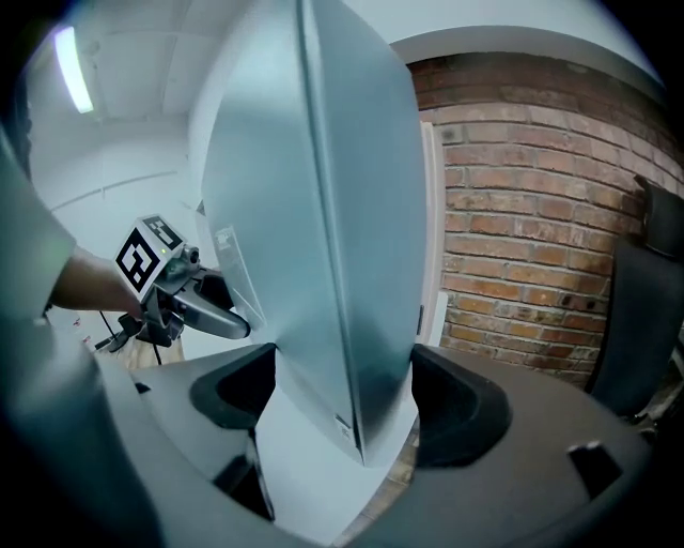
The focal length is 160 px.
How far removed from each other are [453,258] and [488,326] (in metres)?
0.255

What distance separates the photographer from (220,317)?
13.3cm

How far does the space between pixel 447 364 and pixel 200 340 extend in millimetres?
544

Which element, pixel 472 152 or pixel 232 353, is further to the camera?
pixel 472 152

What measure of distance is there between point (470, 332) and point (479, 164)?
0.497m

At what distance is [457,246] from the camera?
394 mm

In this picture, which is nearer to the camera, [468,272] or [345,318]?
[345,318]

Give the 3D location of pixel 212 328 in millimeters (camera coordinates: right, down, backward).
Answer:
(-131, 60, -131)

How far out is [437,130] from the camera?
1.038 feet

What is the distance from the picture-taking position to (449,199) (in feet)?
1.210

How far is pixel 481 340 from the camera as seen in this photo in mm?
413

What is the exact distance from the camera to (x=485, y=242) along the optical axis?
34.4 centimetres

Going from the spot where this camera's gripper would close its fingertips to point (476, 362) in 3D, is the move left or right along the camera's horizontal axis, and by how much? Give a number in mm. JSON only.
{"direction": "right", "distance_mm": 59}

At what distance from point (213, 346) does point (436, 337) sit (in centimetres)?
53.5

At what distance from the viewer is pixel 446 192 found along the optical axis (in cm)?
36.7

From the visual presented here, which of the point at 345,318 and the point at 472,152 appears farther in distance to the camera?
the point at 472,152

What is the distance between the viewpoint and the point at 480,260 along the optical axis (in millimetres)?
365

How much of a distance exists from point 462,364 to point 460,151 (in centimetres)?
49.5

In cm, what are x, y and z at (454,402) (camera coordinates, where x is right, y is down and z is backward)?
(4.1, 4.9, -4.2)

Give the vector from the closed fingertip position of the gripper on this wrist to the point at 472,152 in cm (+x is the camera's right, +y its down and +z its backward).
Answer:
(33.4, -34.5, -18.2)

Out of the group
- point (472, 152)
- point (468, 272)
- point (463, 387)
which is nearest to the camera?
point (463, 387)

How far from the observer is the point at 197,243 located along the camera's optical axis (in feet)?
6.623

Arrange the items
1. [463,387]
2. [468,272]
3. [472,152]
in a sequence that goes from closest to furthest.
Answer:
1. [463,387]
2. [472,152]
3. [468,272]

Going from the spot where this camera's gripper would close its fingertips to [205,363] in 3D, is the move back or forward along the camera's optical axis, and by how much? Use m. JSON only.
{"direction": "back", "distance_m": 0.061}

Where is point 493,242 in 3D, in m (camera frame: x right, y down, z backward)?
(0.394, -0.068, -0.332)

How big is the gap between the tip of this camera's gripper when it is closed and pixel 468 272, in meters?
0.466
